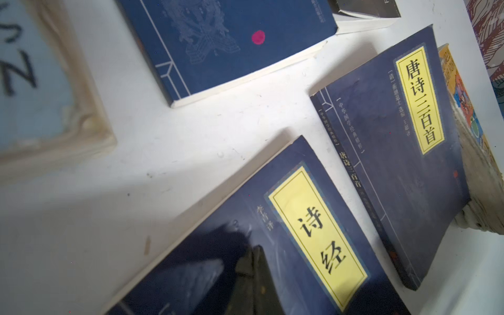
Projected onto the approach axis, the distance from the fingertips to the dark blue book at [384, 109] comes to 9.8 cm.
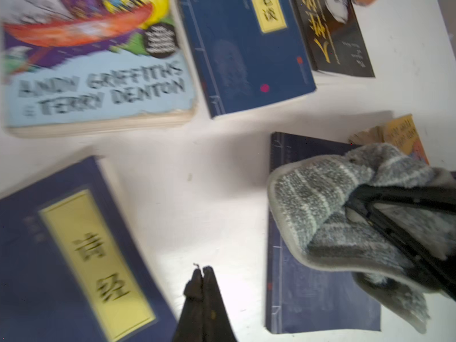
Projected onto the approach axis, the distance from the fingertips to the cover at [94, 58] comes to 12.1 cm.
